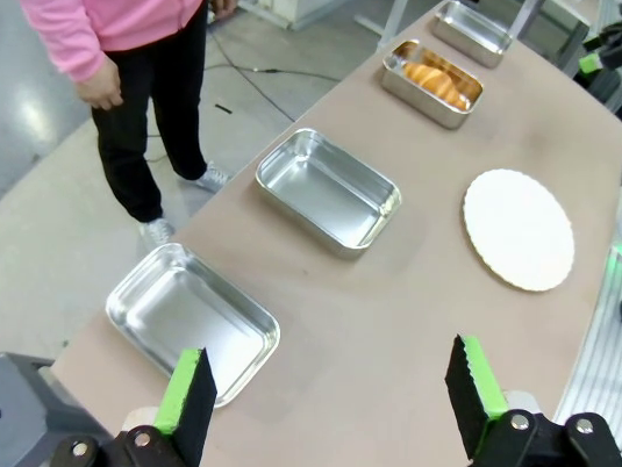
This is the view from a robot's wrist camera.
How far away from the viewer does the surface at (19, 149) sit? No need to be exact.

approx. 61 inches

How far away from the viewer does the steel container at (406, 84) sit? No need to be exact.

approx. 28 inches

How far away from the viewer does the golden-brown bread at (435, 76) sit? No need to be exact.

approx. 29 inches

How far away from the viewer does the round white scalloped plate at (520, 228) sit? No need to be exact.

approx. 25 inches

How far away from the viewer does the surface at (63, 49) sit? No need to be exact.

approx. 21 inches

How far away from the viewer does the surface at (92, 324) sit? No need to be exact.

approx. 19 inches

